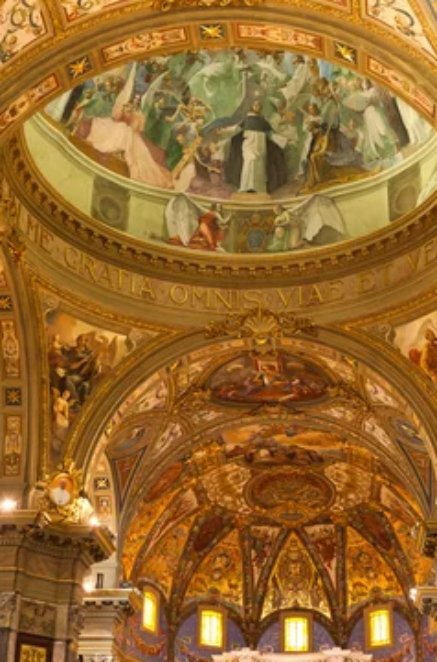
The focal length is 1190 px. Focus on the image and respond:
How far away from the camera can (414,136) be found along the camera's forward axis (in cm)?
2336

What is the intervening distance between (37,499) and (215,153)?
819cm

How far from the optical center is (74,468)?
75.2 feet

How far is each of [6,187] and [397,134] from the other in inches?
318

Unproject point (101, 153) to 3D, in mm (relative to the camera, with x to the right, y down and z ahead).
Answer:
(-2376, -3629, 24070)

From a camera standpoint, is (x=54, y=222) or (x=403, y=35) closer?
(x=403, y=35)

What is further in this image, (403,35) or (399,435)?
(399,435)

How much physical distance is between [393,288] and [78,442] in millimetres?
6987

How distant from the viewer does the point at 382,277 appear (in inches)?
943

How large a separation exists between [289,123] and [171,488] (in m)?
12.1

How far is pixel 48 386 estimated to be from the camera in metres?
23.1

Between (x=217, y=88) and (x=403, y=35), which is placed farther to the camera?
(x=217, y=88)

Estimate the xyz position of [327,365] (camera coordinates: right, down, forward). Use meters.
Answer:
(2.42, 0.77, 26.22)

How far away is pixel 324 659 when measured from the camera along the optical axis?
36435mm

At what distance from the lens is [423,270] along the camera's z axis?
2299 cm

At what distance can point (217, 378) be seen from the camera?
89.7 ft

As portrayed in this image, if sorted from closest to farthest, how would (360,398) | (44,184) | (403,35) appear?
1. (403,35)
2. (44,184)
3. (360,398)

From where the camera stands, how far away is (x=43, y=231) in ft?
73.3

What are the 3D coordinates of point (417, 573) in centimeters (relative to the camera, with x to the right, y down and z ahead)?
(611, 742, 3660)

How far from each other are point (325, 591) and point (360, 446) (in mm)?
10215

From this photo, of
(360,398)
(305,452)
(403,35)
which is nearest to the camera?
(403,35)

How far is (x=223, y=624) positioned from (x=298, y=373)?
564 inches

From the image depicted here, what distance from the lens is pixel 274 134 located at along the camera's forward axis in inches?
985
